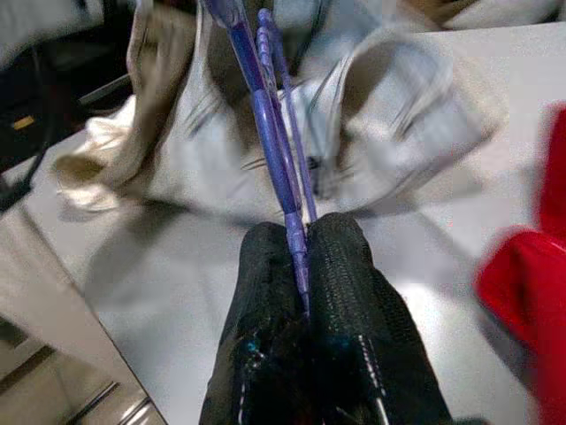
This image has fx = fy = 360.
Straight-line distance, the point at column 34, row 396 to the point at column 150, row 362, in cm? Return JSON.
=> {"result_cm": 91.3}
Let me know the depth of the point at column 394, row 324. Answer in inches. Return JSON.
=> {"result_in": 2.4}
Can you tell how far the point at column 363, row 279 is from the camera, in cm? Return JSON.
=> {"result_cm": 6.7}
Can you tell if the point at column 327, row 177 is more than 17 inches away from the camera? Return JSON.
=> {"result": false}
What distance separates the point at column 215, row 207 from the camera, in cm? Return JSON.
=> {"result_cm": 29.1}
